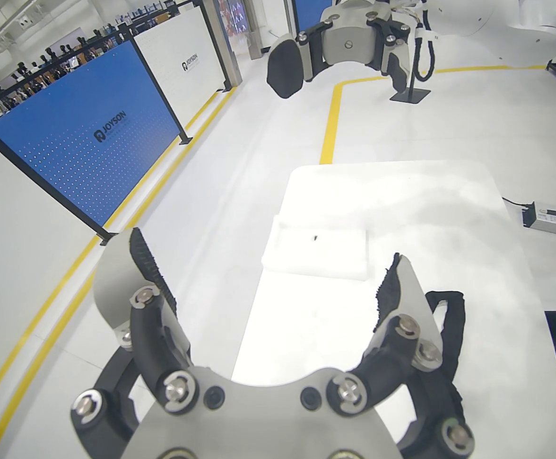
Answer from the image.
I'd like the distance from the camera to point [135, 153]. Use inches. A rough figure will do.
83
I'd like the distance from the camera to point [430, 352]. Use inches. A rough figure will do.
3
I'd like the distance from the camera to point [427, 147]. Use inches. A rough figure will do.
67
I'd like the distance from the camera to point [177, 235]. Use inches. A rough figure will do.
67
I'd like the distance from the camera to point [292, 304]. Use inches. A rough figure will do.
21
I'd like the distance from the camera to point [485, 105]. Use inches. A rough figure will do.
75
